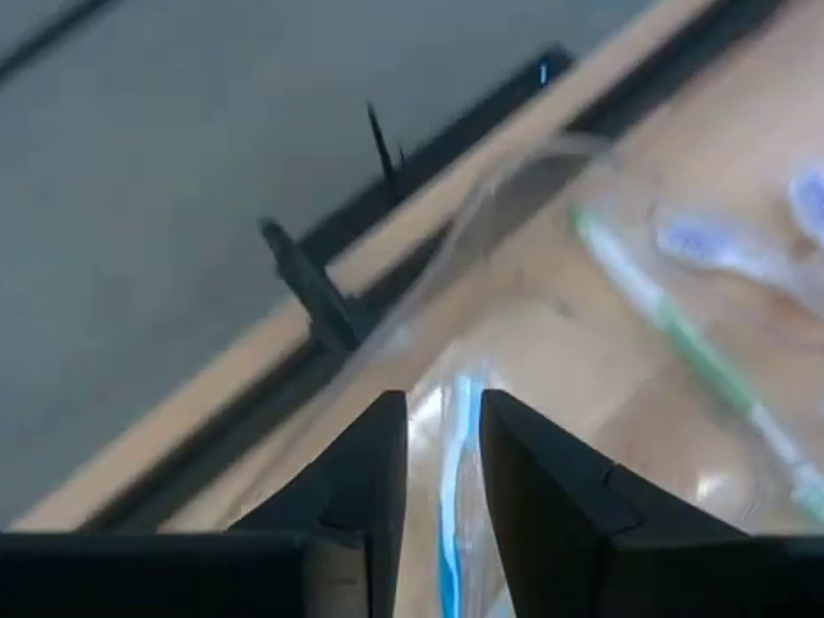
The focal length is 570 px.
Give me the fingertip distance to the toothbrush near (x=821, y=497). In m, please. 0.218 m
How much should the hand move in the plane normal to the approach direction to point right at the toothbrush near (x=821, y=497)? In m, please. 0.166 m to the right, 0.101 m down
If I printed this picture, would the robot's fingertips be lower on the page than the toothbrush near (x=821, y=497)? no
